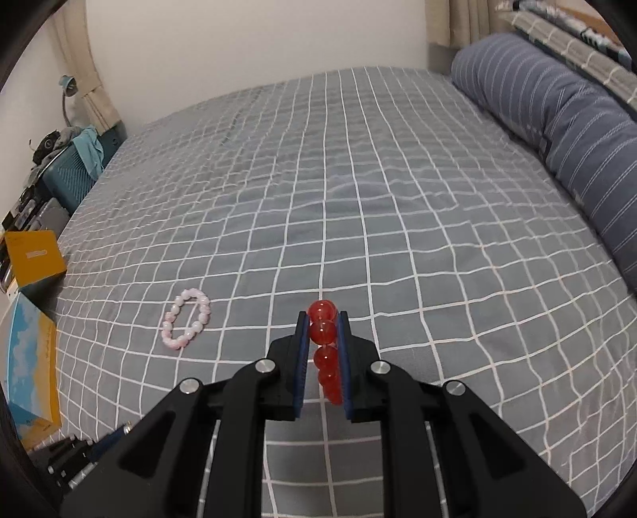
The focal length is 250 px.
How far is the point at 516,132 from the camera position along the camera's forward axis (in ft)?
1.37

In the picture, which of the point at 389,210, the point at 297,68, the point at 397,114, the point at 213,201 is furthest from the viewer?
the point at 297,68

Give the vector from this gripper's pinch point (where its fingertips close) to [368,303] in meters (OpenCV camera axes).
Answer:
(0.040, 0.006, 0.099)

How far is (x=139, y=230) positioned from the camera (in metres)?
0.38

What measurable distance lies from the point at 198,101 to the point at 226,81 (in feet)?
0.50

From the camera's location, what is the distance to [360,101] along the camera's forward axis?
591 mm

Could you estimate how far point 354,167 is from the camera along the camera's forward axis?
39.8 cm

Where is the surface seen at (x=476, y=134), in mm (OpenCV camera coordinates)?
(363, -300, 451)

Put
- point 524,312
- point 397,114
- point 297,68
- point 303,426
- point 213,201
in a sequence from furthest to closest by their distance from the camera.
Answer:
1. point 297,68
2. point 397,114
3. point 213,201
4. point 524,312
5. point 303,426

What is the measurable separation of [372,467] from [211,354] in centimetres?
17.8

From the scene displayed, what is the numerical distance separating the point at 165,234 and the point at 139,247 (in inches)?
2.37

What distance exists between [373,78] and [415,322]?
31.80 inches

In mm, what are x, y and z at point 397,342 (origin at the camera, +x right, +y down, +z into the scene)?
(62, 72, 197)

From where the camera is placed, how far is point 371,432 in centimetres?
15.1

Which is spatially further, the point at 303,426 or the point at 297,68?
the point at 297,68

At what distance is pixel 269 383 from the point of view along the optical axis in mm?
70

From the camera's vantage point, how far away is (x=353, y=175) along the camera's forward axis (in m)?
0.38

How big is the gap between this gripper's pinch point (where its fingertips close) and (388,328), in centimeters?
9.9

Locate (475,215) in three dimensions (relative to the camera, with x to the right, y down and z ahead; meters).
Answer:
(0.206, -0.060, 0.288)

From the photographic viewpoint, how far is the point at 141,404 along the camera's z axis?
17.1 cm

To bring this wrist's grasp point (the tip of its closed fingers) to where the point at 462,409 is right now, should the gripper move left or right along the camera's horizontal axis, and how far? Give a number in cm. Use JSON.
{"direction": "right", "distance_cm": 3.6}

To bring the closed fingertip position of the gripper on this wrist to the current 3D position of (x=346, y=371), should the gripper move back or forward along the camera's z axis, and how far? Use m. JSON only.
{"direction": "back", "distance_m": 0.054}

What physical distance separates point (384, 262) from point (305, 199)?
163mm

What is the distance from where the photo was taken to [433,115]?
0.52 meters

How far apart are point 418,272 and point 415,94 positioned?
2.111 ft

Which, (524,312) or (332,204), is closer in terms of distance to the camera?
(524,312)

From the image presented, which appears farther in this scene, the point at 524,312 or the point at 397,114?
the point at 397,114
